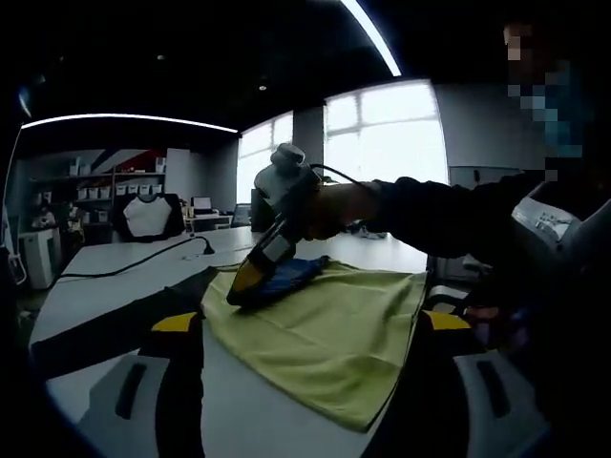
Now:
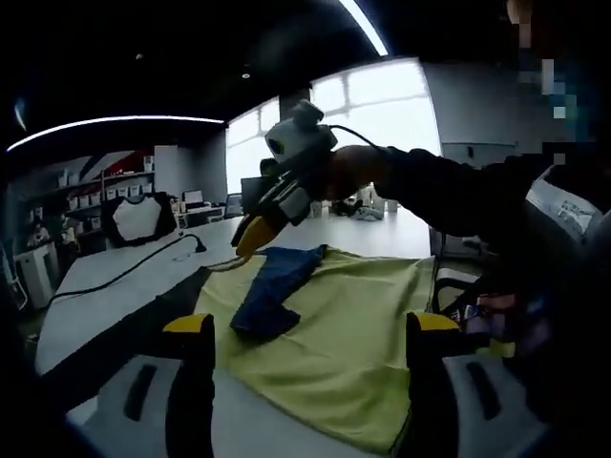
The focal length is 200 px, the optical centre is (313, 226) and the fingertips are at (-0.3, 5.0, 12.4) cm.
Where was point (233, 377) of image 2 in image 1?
[232, 356]
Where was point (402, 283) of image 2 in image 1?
[394, 292]
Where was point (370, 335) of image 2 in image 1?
[359, 331]
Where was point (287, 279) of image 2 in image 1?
[289, 282]
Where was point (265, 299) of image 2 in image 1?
[268, 296]
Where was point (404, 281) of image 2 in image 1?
[396, 290]
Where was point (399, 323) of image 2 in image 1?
[387, 324]
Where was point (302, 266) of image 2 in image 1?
[303, 273]
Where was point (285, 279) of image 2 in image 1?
[287, 282]
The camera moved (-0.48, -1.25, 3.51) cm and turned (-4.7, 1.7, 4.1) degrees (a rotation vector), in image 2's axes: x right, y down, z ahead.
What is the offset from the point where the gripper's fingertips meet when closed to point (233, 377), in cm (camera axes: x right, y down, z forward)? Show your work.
Match in image 1: (232, 356)
Lens distortion: too large to triangulate
Estimated depth ≈ 13.3 cm
Right of the camera ≈ -7.3 cm
Down from the camera ≈ 13.7 cm
Offset = (right, down, depth) - fingertips = (-7.3, 13.7, 13.3) - (-0.3, 5.0, 12.4) = (-7.0, 8.7, 0.9) cm
Is that point where the fingertips would close? no
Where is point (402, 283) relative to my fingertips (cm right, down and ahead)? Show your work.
Match in image 1: (394, 292)
Lens distortion: small
Corrected for the turn = (394, 292) rotated by (4.7, -1.7, -4.1) degrees = (389, 268)
Disparity in y = 268 - 283 = -15 px
Pixels from centre = 268 - 226 = 42 px
Depth = (focal length · move down - pixels from centre · move ahead) / disparity = (200 · (-1.25) - 42 · 3.51) / (-15) = (-250 - 147.42) / (-15) = -397.42 / (-15) = 26.5 cm
Right of the camera ≈ 13.1 cm
Down from the camera ≈ 8.4 cm
Offset = (right, down, depth) - fingertips = (13.1, 8.4, 26.5) - (-0.3, 5.0, 12.4) = (13.4, 3.4, 14.1) cm
Is that point where the fingertips would close? no
